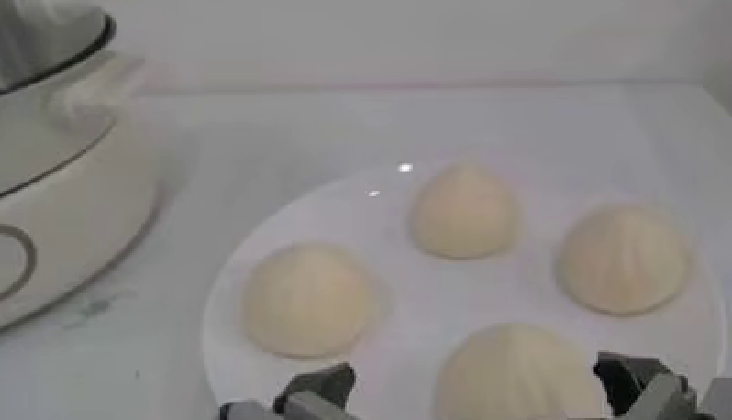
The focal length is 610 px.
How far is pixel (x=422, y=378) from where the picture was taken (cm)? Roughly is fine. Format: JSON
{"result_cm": 34}

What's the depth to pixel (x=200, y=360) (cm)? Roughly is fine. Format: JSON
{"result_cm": 38}

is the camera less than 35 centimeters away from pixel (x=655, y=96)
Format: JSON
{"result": false}

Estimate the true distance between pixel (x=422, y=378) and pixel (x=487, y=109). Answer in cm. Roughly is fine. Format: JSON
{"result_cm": 40}

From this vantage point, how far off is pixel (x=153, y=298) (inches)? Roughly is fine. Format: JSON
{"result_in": 17}

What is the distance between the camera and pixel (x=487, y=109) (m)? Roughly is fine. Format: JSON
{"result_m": 0.67}

